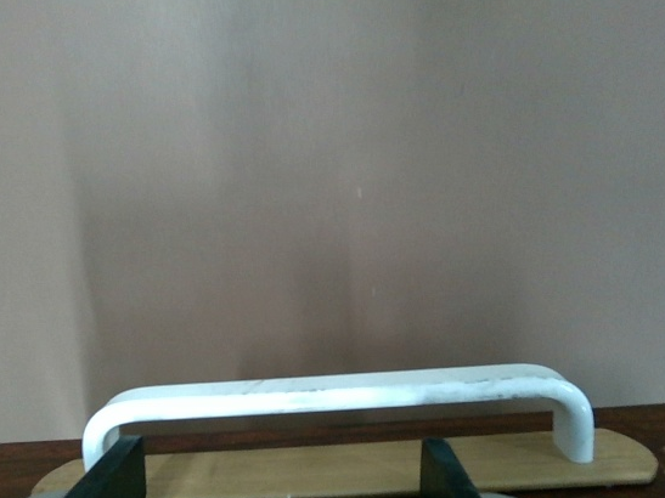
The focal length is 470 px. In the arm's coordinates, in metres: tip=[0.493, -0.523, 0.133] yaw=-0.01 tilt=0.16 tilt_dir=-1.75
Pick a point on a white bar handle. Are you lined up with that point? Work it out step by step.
White bar handle: at (333, 395)
Spot straight below the gripper: (290, 410)
Offset right in the picture: about 0.019 m
Offset up in the picture: about 0.025 m
Picture right, in the arm's axes = (cos(yaw), sin(yaw)) = (cos(-0.01), sin(-0.01)) = (1.000, -0.010)
Picture up, in the arm's axes = (-sin(yaw), cos(yaw)) = (0.010, 1.000)
Move = offset right * picture right + offset up * picture up = 0.019 * (1.000, -0.010) + 0.025 * (0.010, 1.000) = (0.019, 0.025) m
Goal = tip + move = (0.493, -0.523) + (0.019, 0.025) = (0.512, -0.498) m
Distance to move = sqrt(0.019^2 + 0.025^2) = 0.031 m
Lined up (within 0.02 m)? 0.031 >= 0.02, so no
